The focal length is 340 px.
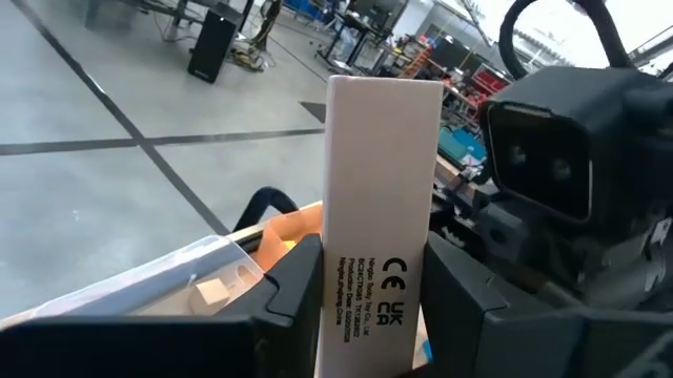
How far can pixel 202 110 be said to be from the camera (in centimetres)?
254.9

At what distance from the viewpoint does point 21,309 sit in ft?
3.311

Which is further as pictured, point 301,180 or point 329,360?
point 301,180

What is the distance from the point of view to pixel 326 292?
97mm

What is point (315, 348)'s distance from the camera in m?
0.095

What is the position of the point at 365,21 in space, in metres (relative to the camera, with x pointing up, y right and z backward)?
(2.590, 0.405, -5.140)

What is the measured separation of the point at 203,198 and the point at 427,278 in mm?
1866

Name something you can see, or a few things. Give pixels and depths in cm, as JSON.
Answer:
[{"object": "tan bar", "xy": [381, 200], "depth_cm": 9.5}]

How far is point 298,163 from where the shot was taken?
2.698 meters

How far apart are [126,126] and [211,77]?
1.263 metres

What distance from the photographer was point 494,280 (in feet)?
0.244

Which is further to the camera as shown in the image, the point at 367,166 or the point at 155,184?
the point at 155,184

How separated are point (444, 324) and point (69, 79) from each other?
260.3 cm

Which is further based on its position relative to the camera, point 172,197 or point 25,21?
point 25,21

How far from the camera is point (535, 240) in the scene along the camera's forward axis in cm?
15.3

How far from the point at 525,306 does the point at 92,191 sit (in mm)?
1780

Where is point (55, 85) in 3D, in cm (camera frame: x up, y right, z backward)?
(59.7, -158.5, -188.4)

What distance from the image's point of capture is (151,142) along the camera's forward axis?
195.2 centimetres
